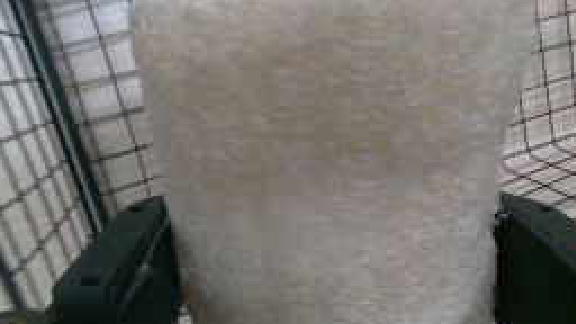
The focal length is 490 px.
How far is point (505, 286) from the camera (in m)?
0.089
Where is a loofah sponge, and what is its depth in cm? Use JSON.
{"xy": [331, 82], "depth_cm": 5.9}
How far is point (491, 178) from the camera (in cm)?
7.3
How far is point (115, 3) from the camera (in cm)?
16.4
